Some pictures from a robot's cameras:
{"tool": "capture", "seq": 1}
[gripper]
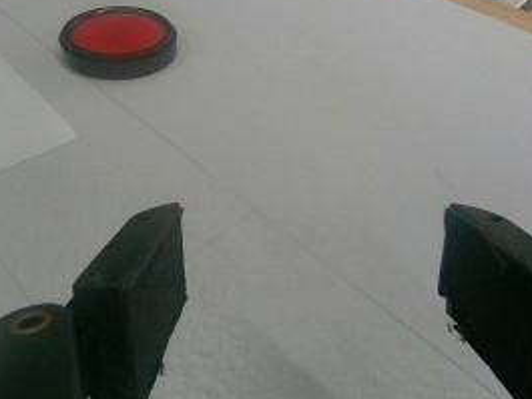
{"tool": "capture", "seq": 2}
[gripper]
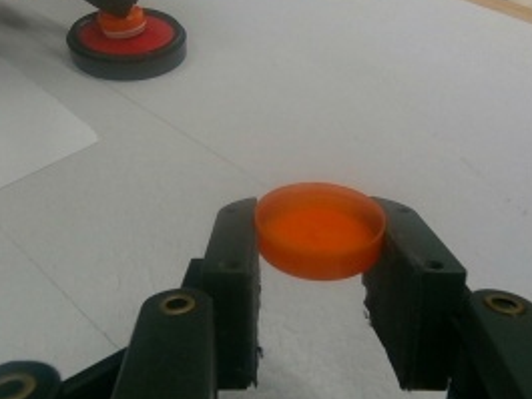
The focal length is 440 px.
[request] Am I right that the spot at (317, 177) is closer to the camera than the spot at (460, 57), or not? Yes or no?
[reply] yes
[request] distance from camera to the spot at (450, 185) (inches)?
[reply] 8.1 in
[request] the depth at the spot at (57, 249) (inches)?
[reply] 6.6 in
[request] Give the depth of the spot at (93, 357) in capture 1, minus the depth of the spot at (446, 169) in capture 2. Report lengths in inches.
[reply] -5.7 in
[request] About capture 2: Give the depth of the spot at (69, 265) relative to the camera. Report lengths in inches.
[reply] 6.4 in
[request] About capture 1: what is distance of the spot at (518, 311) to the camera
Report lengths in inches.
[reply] 2.8 in
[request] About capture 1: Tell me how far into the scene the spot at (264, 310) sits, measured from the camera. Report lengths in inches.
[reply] 6.3 in
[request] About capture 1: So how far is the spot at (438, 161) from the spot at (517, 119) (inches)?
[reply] 2.9 in
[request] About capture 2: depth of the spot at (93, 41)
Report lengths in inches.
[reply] 10.0 in
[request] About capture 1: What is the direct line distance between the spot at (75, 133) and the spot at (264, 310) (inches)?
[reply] 5.3 in
